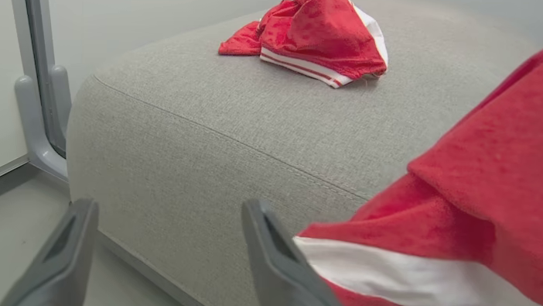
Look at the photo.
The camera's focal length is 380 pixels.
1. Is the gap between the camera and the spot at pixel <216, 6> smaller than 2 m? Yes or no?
Yes
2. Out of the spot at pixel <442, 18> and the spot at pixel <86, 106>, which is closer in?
The spot at pixel <86, 106> is in front.
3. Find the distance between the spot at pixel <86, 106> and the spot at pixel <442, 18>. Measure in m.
I get 0.725 m.
